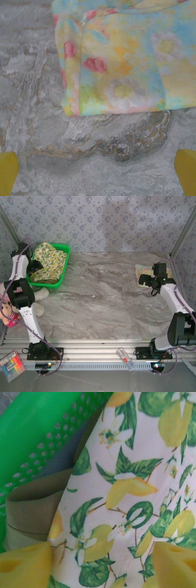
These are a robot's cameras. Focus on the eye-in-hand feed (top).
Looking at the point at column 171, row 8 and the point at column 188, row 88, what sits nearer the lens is the point at column 188, row 88.
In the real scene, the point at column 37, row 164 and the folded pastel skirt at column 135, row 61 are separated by 203 mm, point to point.
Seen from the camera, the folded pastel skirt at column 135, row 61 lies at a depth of 221 mm.
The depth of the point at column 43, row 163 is 228 mm.
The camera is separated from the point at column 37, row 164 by 228 mm.
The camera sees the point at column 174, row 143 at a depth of 219 mm.
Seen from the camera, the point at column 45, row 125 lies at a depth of 239 mm.
